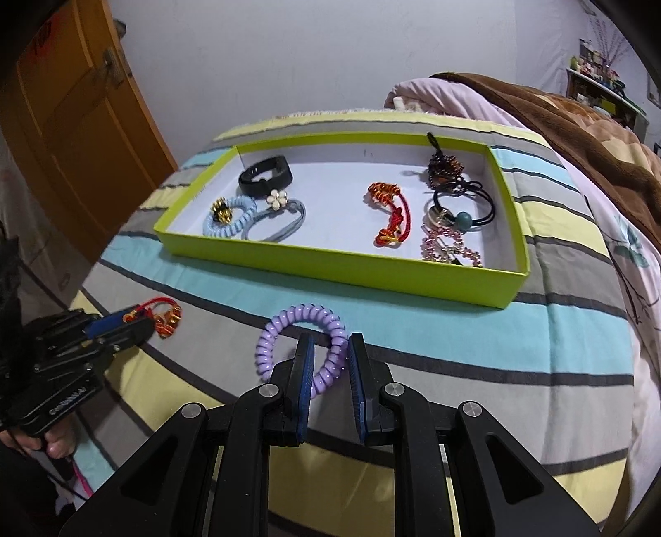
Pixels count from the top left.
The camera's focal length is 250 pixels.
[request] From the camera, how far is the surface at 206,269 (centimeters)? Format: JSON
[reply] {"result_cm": 19.1}
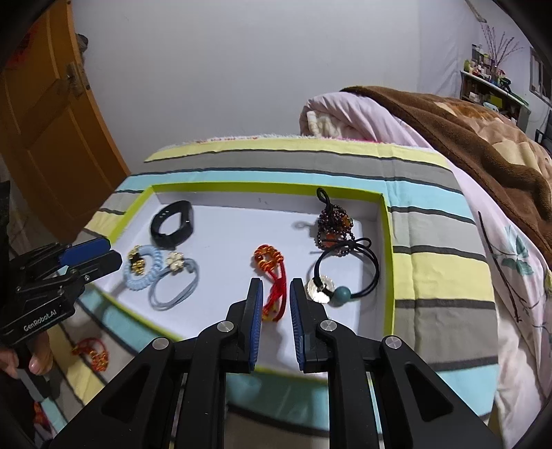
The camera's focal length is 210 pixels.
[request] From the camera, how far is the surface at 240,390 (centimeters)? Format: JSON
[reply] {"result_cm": 11.5}
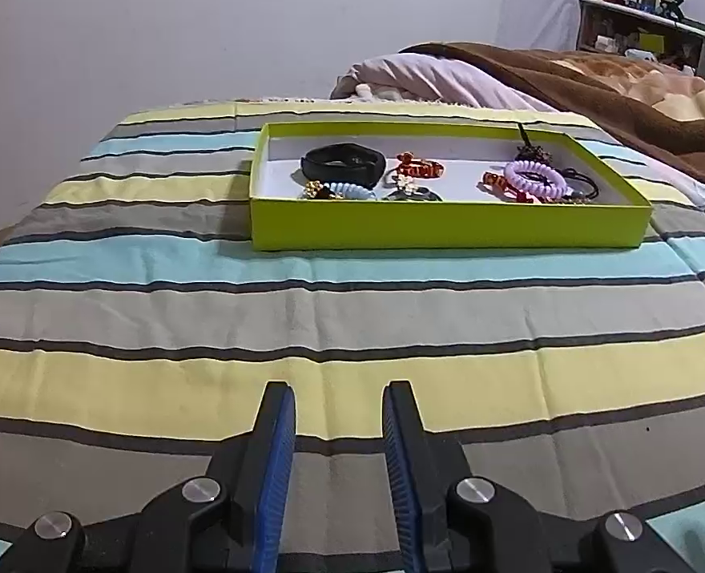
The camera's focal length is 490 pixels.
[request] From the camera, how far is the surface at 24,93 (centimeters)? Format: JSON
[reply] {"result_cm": 100.6}
